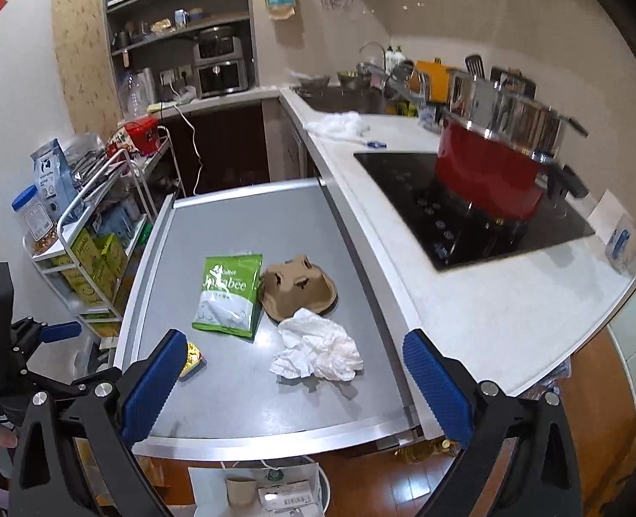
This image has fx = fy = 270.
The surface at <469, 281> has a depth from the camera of 24.9 cm.
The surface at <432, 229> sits 30.2 cm from the camera.
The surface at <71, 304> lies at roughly 54.0 cm from the camera.
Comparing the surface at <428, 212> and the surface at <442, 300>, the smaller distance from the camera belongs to the surface at <442, 300>.
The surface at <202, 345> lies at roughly 32.2 cm from the camera.
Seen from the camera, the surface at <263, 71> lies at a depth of 108.2 cm.
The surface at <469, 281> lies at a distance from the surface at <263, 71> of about 134.5 cm.
